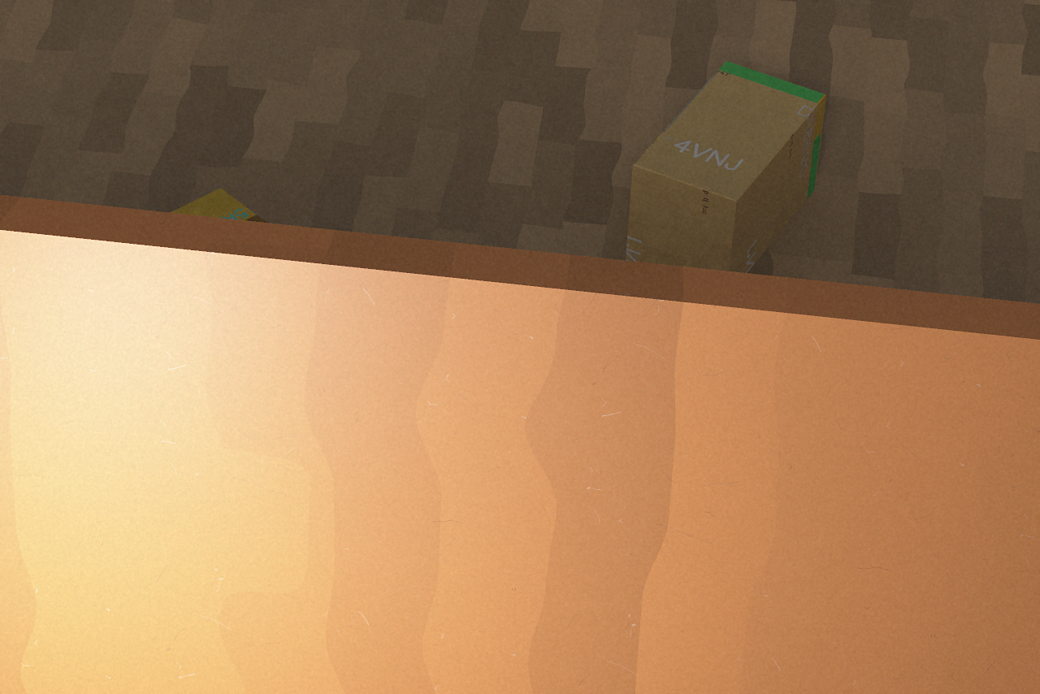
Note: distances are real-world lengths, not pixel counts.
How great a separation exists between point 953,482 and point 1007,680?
101 mm

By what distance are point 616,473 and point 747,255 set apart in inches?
31.50

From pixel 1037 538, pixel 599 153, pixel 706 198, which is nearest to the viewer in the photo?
pixel 1037 538

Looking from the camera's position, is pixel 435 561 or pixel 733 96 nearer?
pixel 435 561

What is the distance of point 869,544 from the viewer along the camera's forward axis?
1235 millimetres

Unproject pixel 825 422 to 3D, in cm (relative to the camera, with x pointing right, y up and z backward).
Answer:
(10.9, -2.7, -120.1)

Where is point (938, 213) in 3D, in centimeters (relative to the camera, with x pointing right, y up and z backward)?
(26.0, 8.3, -208.2)

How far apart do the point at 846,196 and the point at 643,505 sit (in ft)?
2.898

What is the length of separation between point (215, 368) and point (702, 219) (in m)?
0.799

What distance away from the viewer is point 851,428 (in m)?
1.201

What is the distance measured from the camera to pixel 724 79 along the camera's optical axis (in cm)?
205.5

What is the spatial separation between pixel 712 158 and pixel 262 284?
83.3 centimetres

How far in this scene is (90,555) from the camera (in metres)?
1.286

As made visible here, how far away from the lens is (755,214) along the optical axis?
200.2 centimetres

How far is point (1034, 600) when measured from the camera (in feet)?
4.079

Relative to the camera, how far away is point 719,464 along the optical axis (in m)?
1.219

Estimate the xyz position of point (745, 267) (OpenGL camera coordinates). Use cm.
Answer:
(13.6, 4.8, -202.1)

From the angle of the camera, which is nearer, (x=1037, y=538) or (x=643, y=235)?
(x=1037, y=538)

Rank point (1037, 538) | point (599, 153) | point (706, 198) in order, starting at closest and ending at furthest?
point (1037, 538) < point (706, 198) < point (599, 153)

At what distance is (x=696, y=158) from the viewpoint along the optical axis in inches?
78.40

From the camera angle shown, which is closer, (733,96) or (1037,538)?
(1037,538)

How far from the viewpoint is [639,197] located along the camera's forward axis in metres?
1.996

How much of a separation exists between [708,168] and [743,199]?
30mm
